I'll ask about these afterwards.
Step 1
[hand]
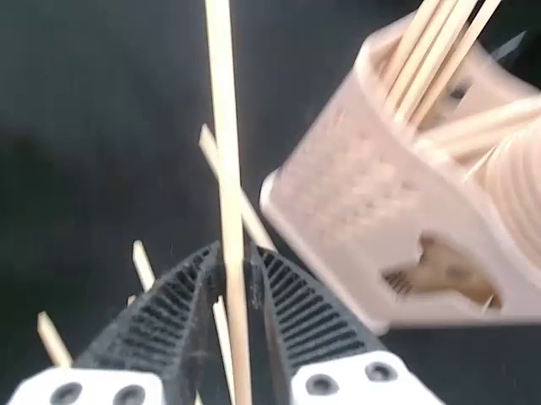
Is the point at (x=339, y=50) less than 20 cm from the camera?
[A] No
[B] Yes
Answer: A
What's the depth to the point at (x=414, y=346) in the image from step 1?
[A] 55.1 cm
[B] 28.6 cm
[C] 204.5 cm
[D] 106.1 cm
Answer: B
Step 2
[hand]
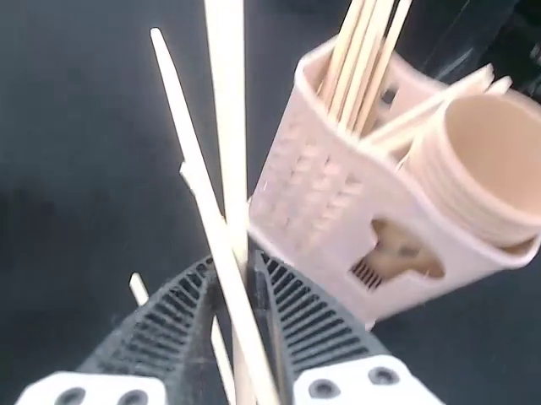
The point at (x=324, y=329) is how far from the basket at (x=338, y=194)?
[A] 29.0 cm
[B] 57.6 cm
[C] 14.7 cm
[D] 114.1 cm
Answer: C
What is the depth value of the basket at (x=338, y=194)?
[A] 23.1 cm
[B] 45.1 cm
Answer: A
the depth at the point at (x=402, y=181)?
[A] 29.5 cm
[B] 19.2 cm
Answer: B
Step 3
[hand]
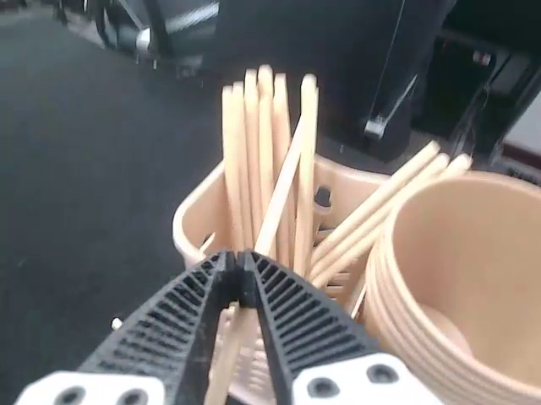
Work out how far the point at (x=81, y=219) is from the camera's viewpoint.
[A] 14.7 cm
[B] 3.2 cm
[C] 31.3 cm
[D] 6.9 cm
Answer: C
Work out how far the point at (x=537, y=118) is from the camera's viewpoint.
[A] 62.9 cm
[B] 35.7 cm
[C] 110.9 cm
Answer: C
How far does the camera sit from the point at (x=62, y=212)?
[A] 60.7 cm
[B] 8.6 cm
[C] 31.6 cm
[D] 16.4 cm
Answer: C
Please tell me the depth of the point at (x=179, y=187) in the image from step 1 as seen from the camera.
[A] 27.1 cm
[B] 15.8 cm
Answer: A
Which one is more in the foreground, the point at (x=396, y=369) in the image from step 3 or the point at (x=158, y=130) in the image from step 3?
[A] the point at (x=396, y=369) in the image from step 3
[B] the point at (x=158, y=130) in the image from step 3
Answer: A
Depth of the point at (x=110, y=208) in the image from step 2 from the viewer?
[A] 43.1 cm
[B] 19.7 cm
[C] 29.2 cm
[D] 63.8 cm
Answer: C
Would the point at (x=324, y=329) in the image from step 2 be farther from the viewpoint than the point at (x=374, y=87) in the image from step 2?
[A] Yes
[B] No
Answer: B
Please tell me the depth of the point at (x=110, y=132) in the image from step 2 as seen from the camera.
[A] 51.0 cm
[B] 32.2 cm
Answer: B
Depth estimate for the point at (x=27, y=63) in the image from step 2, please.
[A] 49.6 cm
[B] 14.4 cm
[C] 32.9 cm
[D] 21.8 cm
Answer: C
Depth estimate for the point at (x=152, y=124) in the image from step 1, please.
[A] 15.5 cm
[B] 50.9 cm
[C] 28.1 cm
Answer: C
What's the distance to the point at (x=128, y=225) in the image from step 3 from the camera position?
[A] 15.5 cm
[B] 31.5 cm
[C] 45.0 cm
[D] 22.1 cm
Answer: B
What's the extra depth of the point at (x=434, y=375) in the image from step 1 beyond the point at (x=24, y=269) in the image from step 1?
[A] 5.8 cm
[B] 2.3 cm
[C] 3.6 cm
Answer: A
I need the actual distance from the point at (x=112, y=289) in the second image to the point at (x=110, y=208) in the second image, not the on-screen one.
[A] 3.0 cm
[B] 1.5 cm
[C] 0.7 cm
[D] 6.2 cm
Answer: D
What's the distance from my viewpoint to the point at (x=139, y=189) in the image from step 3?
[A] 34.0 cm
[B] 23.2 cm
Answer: A
